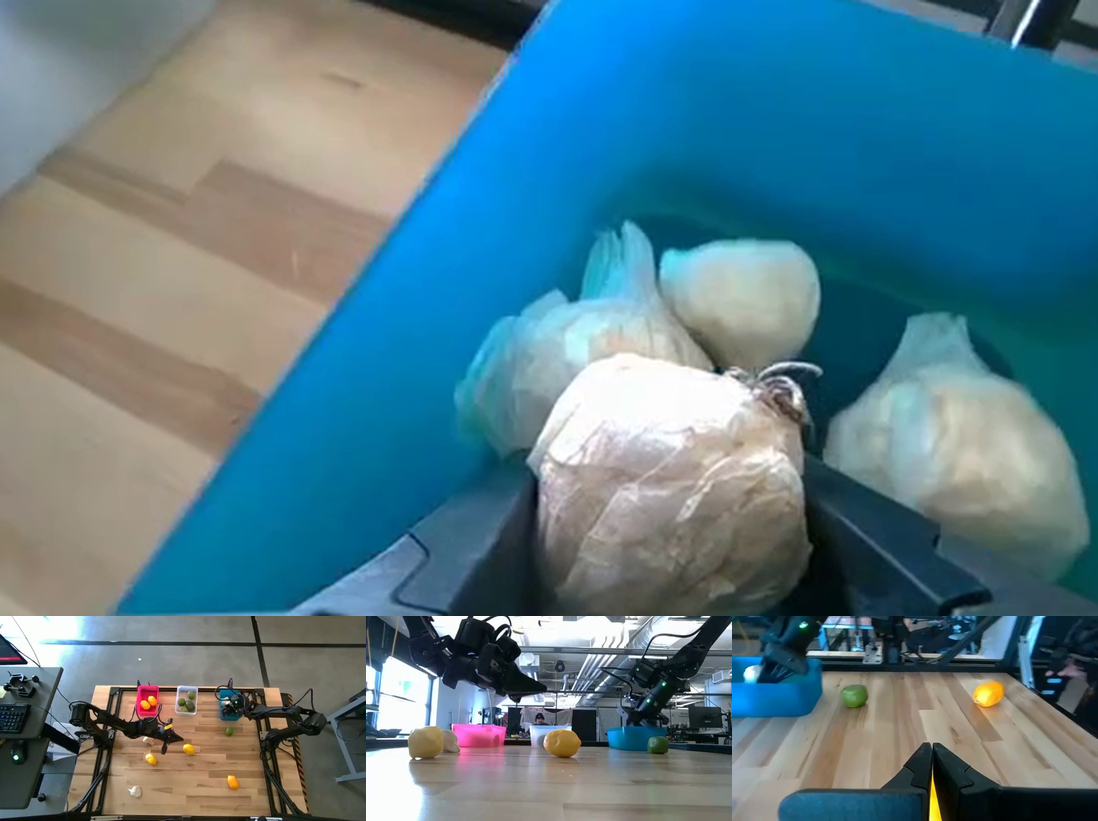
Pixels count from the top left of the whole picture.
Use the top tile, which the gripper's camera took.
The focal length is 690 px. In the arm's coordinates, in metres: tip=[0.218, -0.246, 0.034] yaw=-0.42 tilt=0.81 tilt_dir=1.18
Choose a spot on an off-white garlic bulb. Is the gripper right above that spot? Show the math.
Off-white garlic bulb: pixel (656, 504)
Where the gripper would land: (666, 476)
Error right in the image ≈ -0.003 m
Error up in the image ≈ -0.010 m
Image right, in the arm's axes = (cos(yaw), sin(yaw)) = (cos(-0.42), sin(-0.42)) = (0.913, -0.408)
Image up, in the arm's axes = (-sin(yaw), cos(yaw)) = (0.408, 0.913)
Move = error right * image right + error up * image up = -0.003 * (0.913, -0.408) + (-0.010) * (0.408, 0.913) = (-0.007, -0.008) m
Target = tip + move = (0.218, -0.246) + (-0.007, -0.008) = (0.211, -0.254) m
Distance to move = sqrt((-0.007)^2 + (-0.008)^2) = 0.011 m
Lined up (within 0.02 m)? 0.011 < 0.02, so yes
